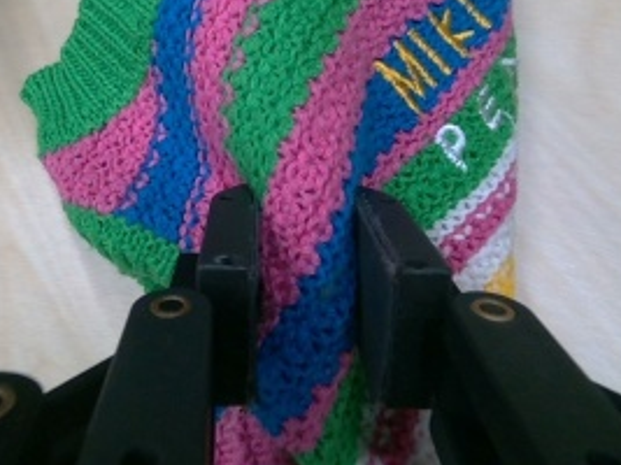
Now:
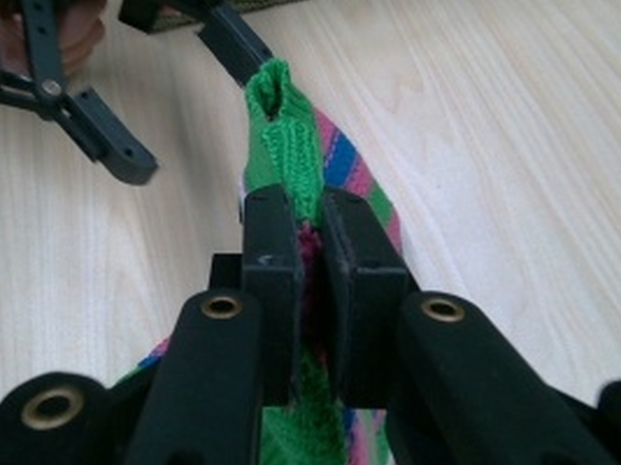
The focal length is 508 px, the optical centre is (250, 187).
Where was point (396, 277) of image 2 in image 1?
on the gripper
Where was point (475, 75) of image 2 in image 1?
out of view
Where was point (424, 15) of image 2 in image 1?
out of view
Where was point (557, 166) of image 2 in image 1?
out of view
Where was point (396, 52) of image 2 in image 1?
out of view
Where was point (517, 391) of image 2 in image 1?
on the gripper
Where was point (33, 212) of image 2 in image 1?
out of view
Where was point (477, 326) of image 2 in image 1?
on the gripper
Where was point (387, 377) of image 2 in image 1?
on the gripper
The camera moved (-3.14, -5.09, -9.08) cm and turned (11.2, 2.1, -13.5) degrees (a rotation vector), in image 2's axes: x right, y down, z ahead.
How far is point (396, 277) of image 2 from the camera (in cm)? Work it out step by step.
Match in image 1: it moves with the camera, so can't triangulate
Depth by eye ≈ 7.2 cm
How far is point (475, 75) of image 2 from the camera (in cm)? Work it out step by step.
Match in image 1: out of view, so can't triangulate
Depth by eye ≈ 30.1 cm
